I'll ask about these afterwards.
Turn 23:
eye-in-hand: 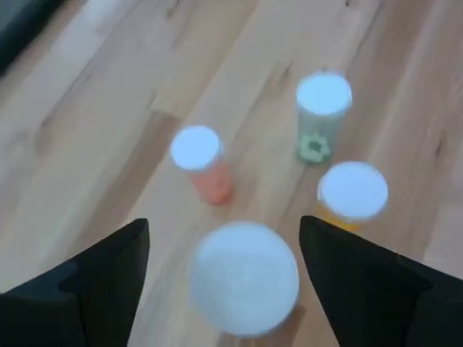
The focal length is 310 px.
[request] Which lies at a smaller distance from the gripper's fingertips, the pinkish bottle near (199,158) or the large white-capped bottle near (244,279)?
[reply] The large white-capped bottle
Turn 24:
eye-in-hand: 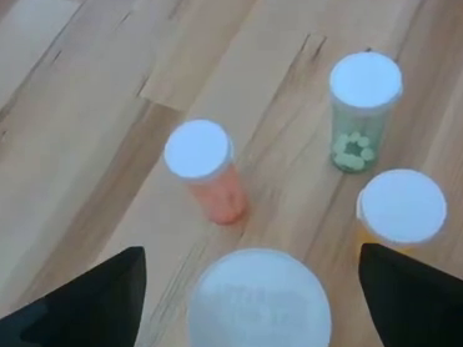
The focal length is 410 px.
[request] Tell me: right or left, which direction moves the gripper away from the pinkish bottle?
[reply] Right
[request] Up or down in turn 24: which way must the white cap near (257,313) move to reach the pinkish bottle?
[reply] Up
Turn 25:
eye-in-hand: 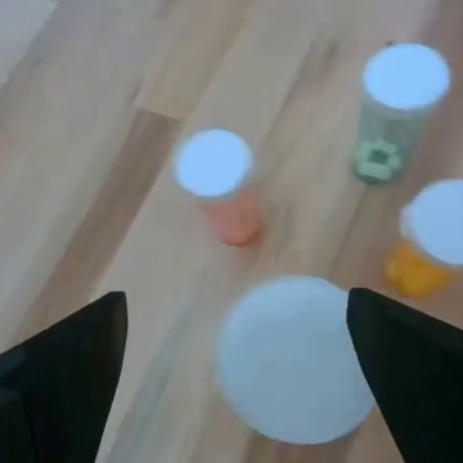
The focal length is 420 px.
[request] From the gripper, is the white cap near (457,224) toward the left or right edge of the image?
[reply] Right
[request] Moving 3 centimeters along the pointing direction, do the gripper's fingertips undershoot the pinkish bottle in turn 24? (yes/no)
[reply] Yes
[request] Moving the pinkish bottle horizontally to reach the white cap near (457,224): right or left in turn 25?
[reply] Right
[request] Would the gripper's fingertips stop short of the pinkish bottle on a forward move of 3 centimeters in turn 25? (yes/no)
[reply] Yes
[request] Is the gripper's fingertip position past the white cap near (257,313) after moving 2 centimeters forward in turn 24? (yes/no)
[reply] Yes
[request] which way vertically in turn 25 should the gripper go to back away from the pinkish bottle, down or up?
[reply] Down
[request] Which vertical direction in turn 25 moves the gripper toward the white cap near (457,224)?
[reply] Up
